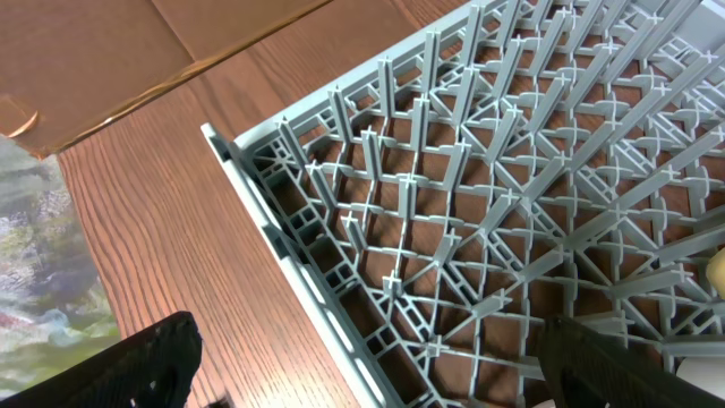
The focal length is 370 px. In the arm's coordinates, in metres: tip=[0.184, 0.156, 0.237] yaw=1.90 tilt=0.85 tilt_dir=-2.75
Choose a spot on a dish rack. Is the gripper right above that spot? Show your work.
Dish rack: at (461, 186)
Going straight down, the gripper lands at: (381, 350)
Error right in the picture ~ 0.079 m
Error up in the picture ~ 0.151 m
Picture right, in the arm's axes = (cos(yaw), sin(yaw)) = (cos(1.90), sin(1.90)) = (-0.323, 0.946)
Picture up, in the arm's axes = (-sin(yaw), cos(yaw)) = (-0.946, -0.323)
Move = error right * picture right + error up * picture up = 0.079 * (-0.323, 0.946) + 0.151 * (-0.946, -0.323) = (-0.168, 0.026) m
New position = tip + move = (0.184, 0.156) + (-0.168, 0.026) = (0.016, 0.182) m
Distance to move = sqrt((-0.168)**2 + 0.026**2) = 0.170 m
Lined up (within 0.02 m)? 0.170 >= 0.02, so no
